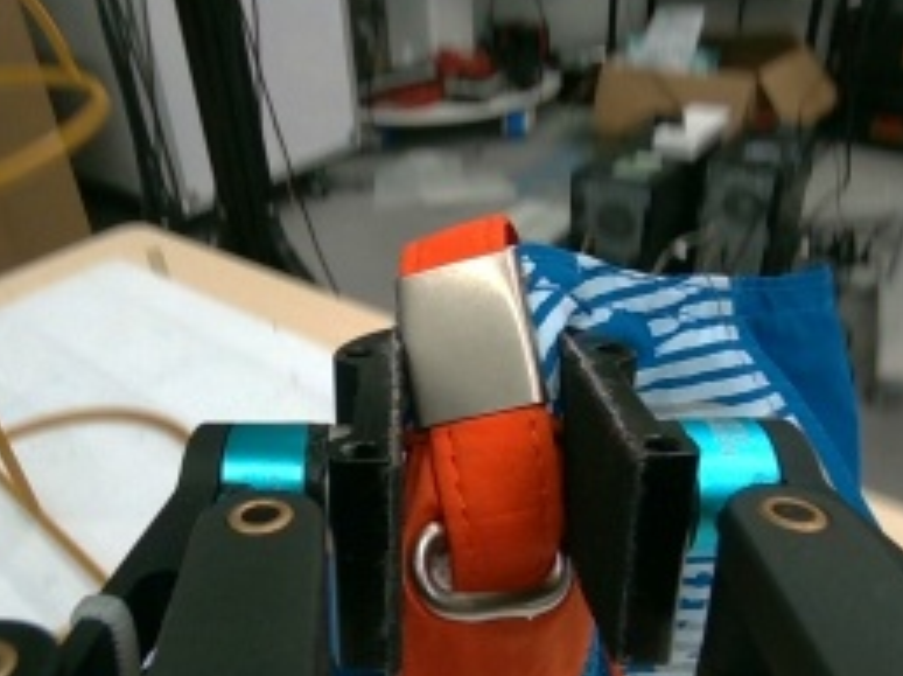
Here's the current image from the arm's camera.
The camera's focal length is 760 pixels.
The breadth of the metal buckle near (463,306) is about 0.7 inches.
The distance between the camera and the metal buckle near (463,306) comes out to 4.2 inches.
